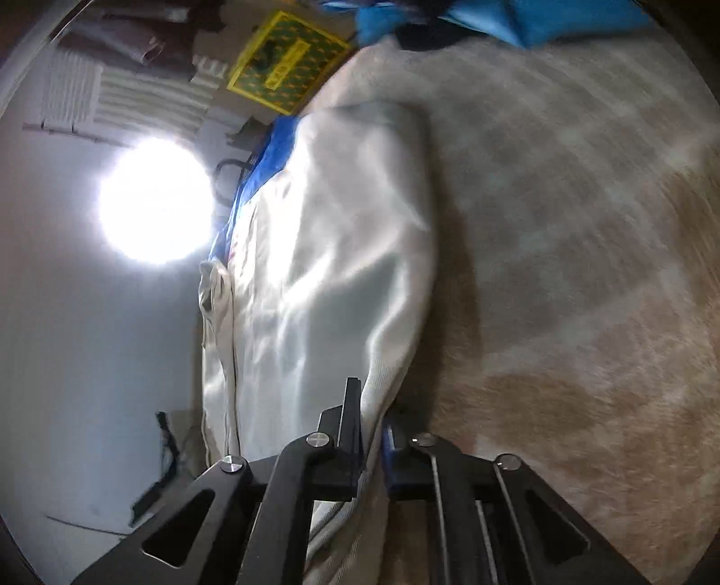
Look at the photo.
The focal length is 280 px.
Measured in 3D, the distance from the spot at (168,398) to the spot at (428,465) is 274.9 cm.
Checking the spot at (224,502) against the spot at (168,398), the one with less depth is the spot at (224,502).
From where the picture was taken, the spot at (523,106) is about 10.1 cm away.
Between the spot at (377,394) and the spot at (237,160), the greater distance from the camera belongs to the spot at (237,160).
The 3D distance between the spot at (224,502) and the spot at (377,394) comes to 7.0 cm.
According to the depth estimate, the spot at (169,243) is 67.0 cm from the camera.
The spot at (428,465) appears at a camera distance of 7.3 cm.
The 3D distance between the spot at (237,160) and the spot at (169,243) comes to 57.7 cm.
